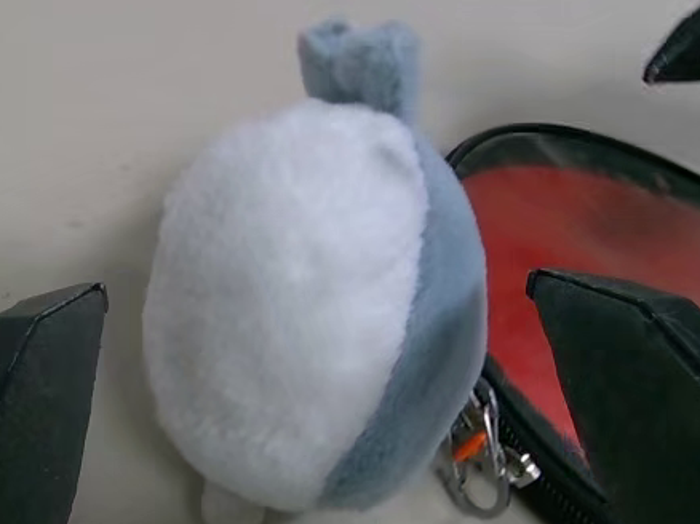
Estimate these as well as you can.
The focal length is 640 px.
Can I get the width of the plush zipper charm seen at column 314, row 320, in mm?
63 mm.
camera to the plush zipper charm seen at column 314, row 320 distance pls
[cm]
9.8 cm.
